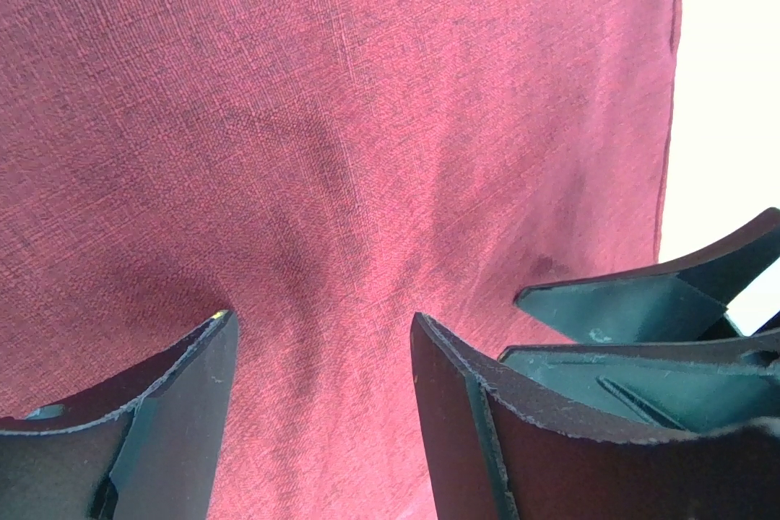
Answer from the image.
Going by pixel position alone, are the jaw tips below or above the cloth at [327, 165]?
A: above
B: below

B

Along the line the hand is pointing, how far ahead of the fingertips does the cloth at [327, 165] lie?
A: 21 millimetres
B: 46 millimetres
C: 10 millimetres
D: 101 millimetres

B

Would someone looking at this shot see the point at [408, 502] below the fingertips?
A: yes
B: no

A

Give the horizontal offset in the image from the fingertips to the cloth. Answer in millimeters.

Right by 1 millimetre

